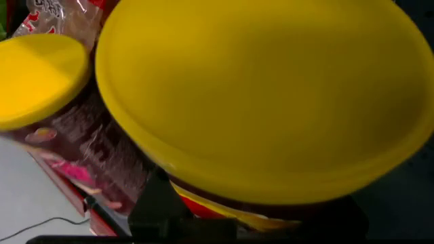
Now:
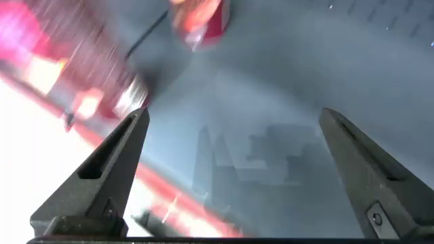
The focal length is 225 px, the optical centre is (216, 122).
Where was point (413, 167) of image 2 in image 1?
out of view
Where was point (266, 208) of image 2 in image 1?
out of view
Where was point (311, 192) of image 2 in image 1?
out of view
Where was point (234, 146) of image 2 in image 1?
out of view
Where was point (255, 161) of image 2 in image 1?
out of view
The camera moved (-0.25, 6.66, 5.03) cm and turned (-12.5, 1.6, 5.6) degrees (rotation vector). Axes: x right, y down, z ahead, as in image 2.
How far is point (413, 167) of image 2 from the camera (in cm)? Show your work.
Same point in image 1: out of view, so can't triangulate
Estimated depth ≈ 20.9 cm
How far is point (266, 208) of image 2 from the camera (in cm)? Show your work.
Same point in image 1: out of view, so can't triangulate
Estimated depth ≈ 19.6 cm
